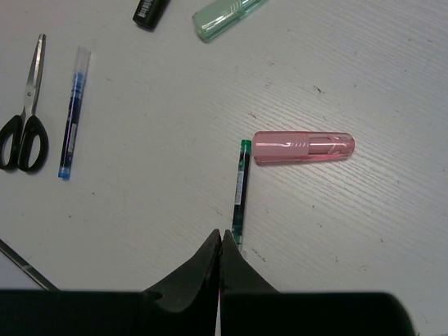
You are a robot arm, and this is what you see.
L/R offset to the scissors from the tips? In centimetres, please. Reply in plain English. 22.7 centimetres to the left to line up with the scissors.
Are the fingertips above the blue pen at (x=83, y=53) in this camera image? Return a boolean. False.
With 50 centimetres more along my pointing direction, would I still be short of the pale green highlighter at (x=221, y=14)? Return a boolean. false
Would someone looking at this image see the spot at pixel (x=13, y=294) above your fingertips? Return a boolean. False.
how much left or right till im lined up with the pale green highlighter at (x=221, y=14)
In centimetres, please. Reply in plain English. Just about 0.8 centimetres to the left.
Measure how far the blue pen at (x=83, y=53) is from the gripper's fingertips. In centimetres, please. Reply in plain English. 30.7 centimetres away.
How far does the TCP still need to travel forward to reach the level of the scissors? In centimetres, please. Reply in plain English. About 20.2 centimetres, forward only.
